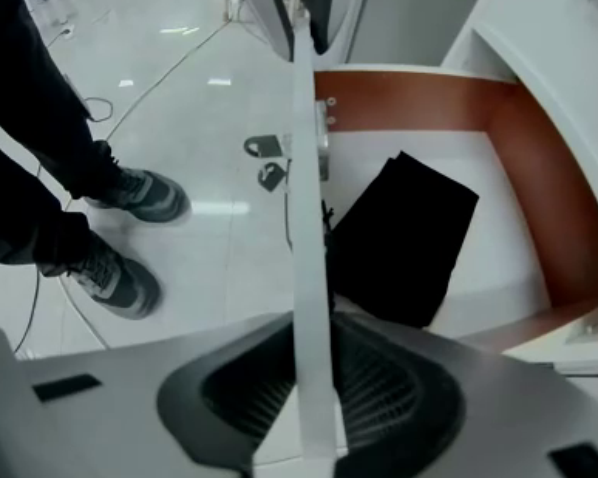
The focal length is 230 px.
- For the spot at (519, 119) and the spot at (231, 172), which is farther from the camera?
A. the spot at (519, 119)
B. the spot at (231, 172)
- B
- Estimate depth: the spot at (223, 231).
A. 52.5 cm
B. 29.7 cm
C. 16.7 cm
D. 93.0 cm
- A
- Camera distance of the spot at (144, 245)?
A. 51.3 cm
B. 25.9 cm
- A
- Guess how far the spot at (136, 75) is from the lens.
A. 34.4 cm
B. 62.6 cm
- B
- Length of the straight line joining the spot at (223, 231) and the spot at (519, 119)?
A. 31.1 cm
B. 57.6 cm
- B
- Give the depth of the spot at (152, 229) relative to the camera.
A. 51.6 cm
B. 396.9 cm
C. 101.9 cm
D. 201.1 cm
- A
